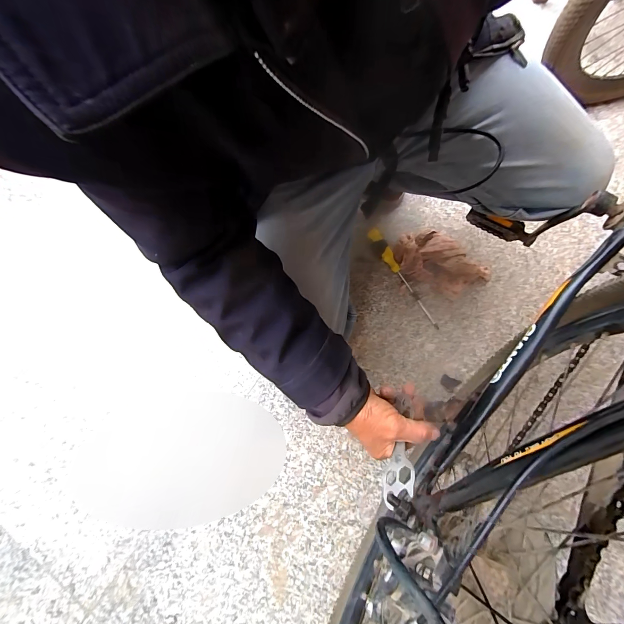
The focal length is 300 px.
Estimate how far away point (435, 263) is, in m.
0.613
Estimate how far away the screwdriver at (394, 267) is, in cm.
63.1
